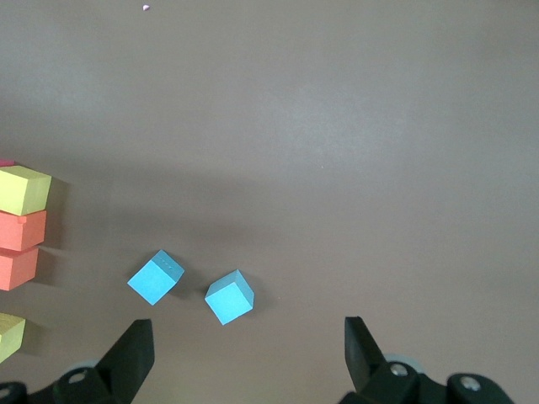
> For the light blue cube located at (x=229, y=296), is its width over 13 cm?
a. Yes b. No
b.
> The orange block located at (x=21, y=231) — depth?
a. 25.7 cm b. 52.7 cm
b.
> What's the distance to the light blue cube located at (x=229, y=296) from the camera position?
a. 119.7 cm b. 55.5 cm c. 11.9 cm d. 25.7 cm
b.
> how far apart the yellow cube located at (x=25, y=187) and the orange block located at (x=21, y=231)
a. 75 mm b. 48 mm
a.
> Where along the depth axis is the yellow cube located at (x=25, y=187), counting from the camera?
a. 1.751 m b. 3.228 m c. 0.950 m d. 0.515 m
d.
